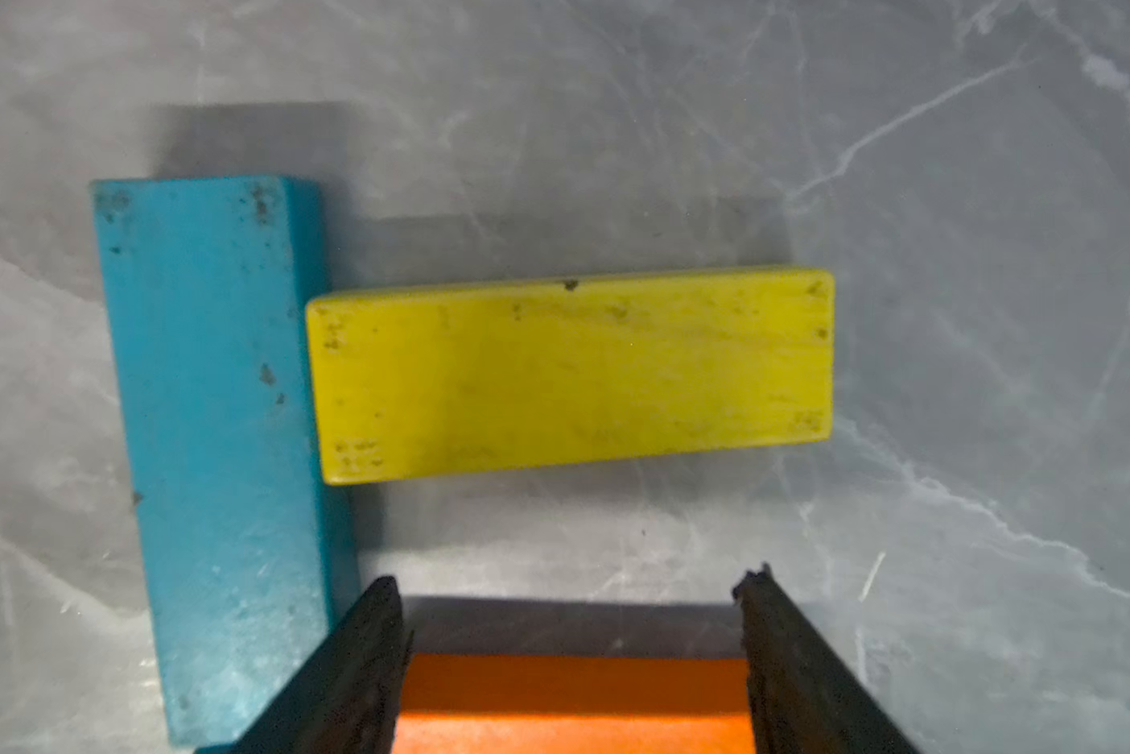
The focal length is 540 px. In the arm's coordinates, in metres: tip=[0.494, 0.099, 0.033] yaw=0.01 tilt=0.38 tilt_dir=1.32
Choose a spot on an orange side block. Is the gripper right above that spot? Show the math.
Orange side block: at (503, 723)
Where the gripper would land: (569, 550)
Gap right in the picture ≈ -0.013 m
Gap up in the picture ≈ -0.024 m
Picture right, in the arm's axes = (cos(yaw), sin(yaw)) = (cos(0.01), sin(0.01)) = (1.000, 0.010)
Picture up, in the arm's axes = (-sin(yaw), cos(yaw)) = (-0.010, 1.000)
Move = gap right × picture right + gap up × picture up = -0.013 × (1.000, 0.010) + (-0.024) × (-0.010, 1.000) = (-0.013, -0.024) m
New position = tip + move = (0.494, 0.099) + (-0.013, -0.024) = (0.481, 0.075) m
Length of the move = √((-0.013)² + (-0.024)²) = 0.027 m
Lined up (within 0.02 m)? 0.027 ≥ 0.02, so no
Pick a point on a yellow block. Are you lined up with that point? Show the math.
Yellow block: at (556, 371)
Where the gripper would land: (569, 550)
Gap right in the picture ≈ -0.005 m
Gap up in the picture ≈ 0.039 m
Picture right, in the arm's axes = (cos(yaw), sin(yaw)) = (cos(0.01), sin(0.01)) = (1.000, 0.010)
Picture up, in the arm's axes = (-sin(yaw), cos(yaw)) = (-0.010, 1.000)
Move = gap right × picture right + gap up × picture up = -0.005 × (1.000, 0.010) + 0.039 × (-0.010, 1.000) = (-0.005, 0.039) m
New position = tip + move = (0.494, 0.099) + (-0.005, 0.039) = (0.489, 0.138) m
Length of the move = √((-0.005)² + 0.039²) = 0.039 m
Lined up (within 0.02 m)? 0.039 ≥ 0.02, so no
